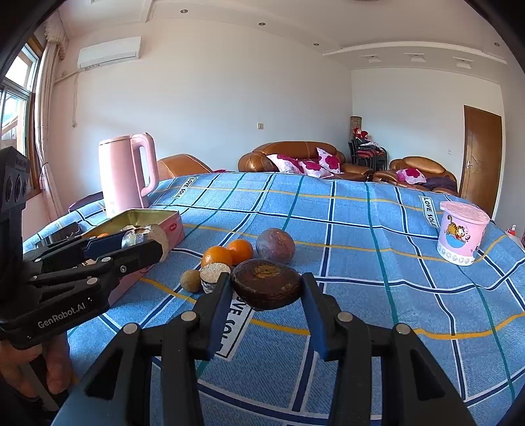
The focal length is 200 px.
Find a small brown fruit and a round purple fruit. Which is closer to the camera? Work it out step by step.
Small brown fruit: at (190, 280), depth: about 20.0 cm
Round purple fruit: at (275, 246), depth: about 23.5 cm
Compare the depths: 20.0 < 23.5
Closer: small brown fruit
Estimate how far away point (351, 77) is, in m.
3.427
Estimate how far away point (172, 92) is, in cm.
184.5
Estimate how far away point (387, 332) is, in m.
0.066
